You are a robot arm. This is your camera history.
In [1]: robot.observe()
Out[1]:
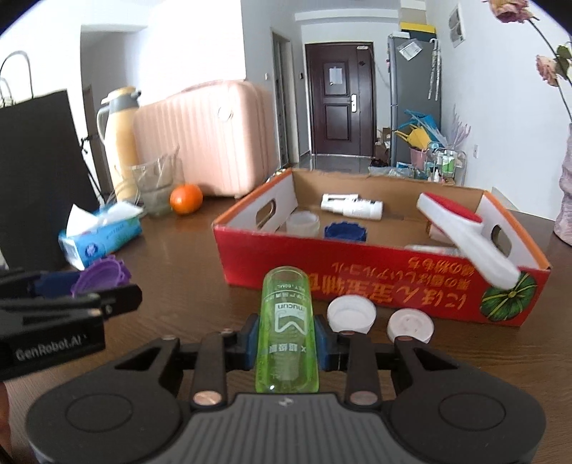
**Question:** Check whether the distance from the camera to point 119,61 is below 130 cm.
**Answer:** no

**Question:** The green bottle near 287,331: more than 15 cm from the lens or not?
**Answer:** no

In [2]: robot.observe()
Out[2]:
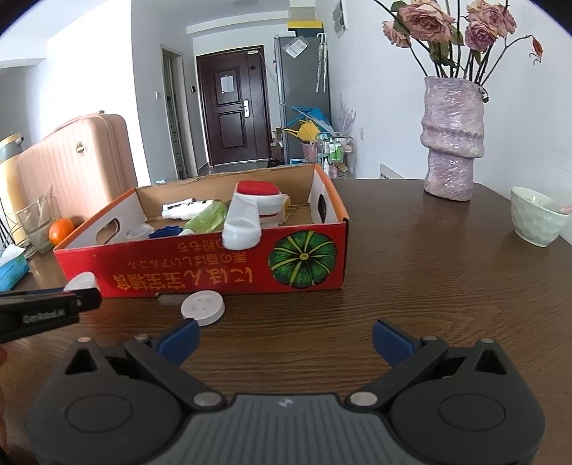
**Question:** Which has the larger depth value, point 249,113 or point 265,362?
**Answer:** point 249,113

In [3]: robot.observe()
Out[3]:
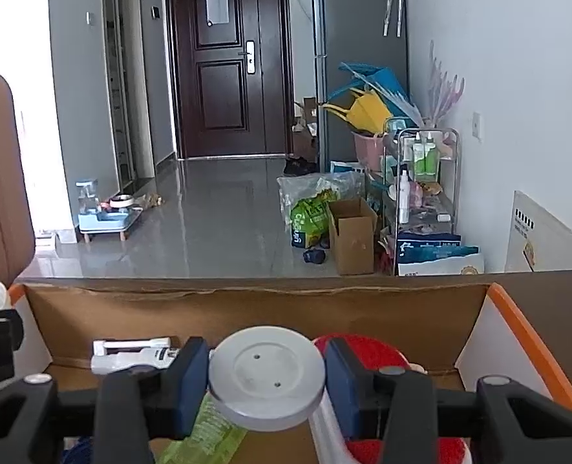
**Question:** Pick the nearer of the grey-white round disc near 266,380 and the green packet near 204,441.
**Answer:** the grey-white round disc

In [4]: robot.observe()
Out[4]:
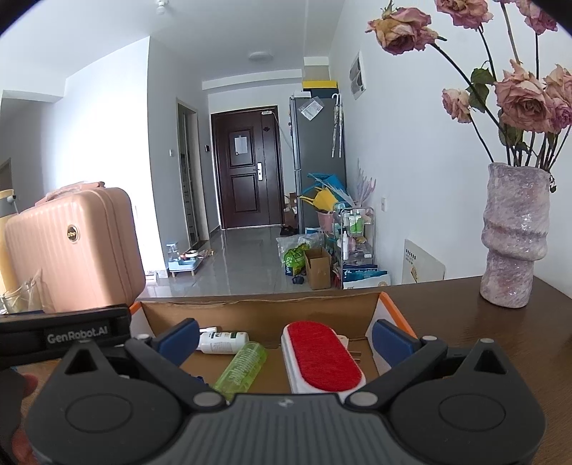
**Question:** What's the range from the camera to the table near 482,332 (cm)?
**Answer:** about 30.1 cm

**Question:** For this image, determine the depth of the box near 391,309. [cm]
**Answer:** about 27.4 cm

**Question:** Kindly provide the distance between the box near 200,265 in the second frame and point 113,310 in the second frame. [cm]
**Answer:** about 12.3 cm

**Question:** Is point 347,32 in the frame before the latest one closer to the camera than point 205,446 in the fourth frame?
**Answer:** no

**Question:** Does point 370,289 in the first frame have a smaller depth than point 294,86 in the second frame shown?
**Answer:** yes

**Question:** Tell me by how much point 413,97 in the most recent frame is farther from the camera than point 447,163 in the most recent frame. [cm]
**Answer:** about 14.0 cm

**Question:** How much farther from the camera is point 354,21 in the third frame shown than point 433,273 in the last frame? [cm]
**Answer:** 162.3 cm

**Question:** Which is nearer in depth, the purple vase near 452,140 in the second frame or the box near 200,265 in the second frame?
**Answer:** the box

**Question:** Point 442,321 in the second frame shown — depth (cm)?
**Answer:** about 20.2 cm

